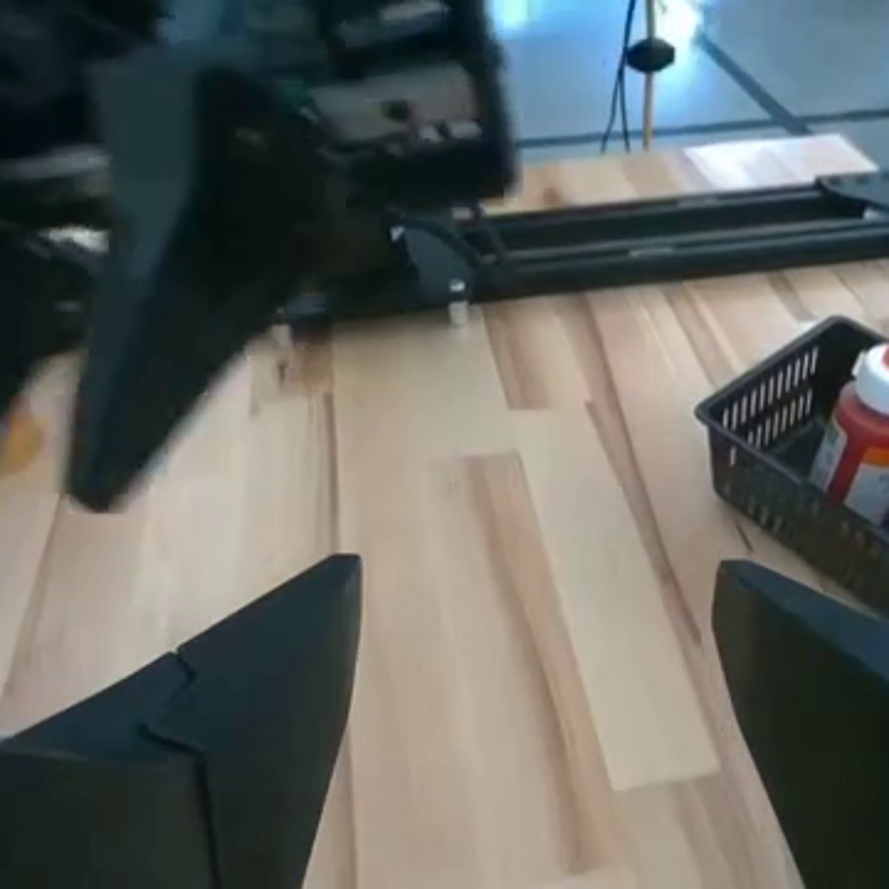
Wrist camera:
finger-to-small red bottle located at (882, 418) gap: 9 inches
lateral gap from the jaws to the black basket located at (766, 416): right 5 inches
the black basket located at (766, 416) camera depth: 15 inches
